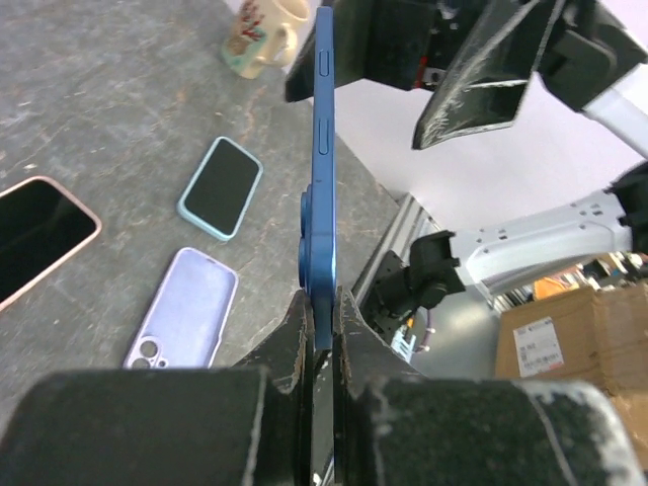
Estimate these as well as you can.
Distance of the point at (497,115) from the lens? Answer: I'd estimate 0.221 m.
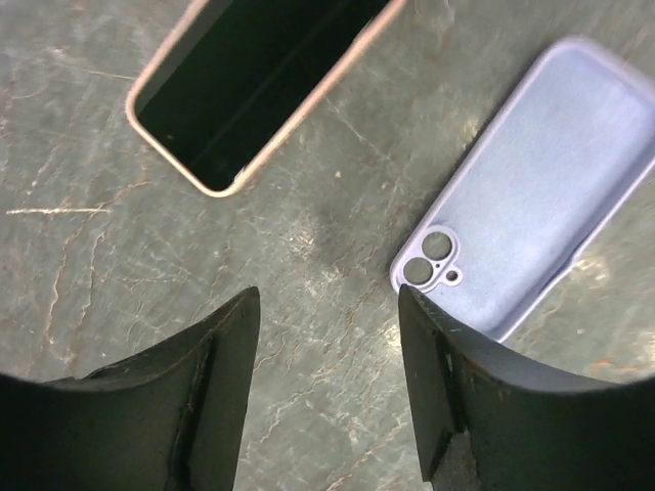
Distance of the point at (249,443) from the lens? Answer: I'd estimate 0.265 m.
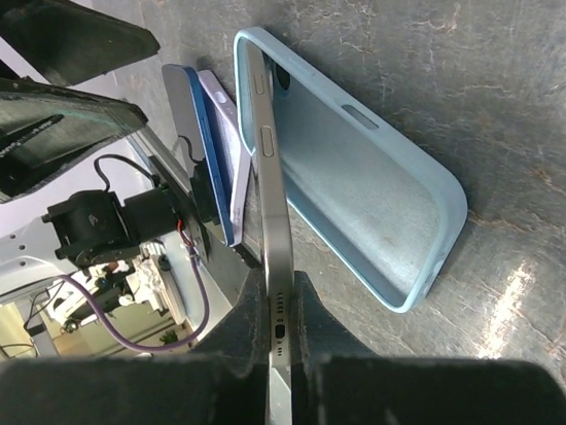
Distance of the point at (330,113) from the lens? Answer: I'd estimate 0.181 m.
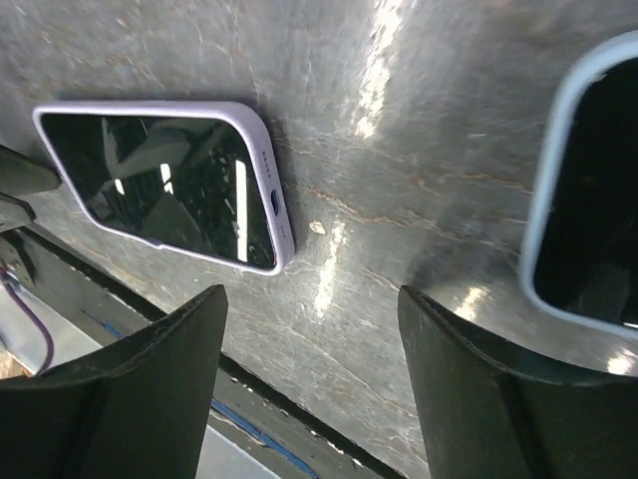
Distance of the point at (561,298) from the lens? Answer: I'd estimate 0.110 m.
